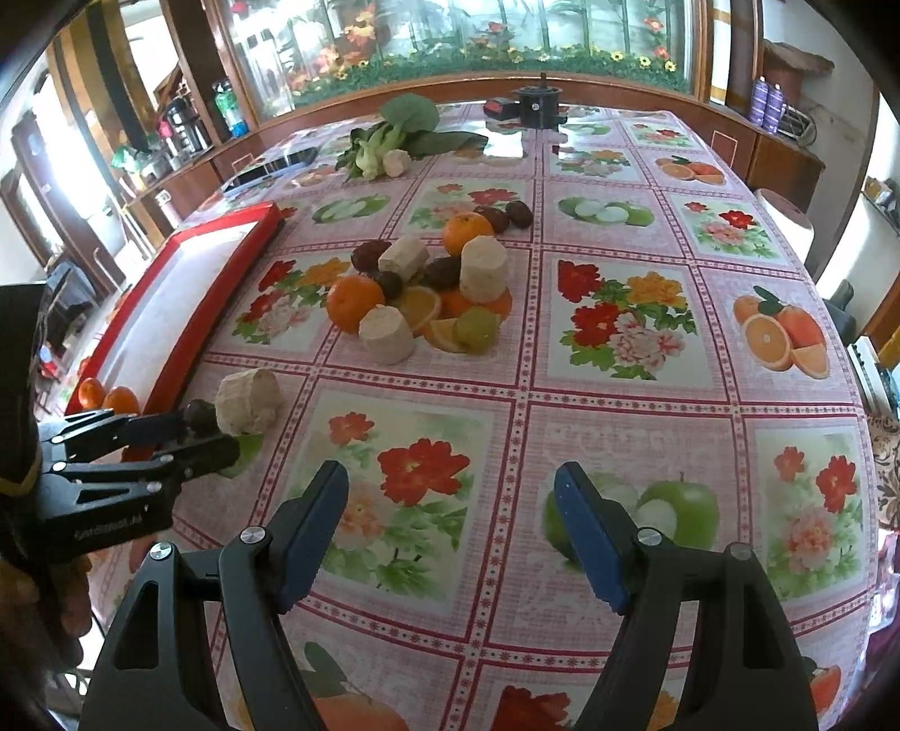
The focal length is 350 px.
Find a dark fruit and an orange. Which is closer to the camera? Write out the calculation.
Dark fruit: pixel (498, 219), depth ≈ 23.5 cm
Orange: pixel (354, 295), depth ≈ 18.7 cm
Depths: 18.7 < 23.5
Answer: orange
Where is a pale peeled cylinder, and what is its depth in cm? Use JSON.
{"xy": [248, 399], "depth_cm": 15.7}
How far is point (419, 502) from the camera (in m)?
0.148
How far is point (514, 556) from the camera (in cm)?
12.8
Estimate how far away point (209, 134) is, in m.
1.054
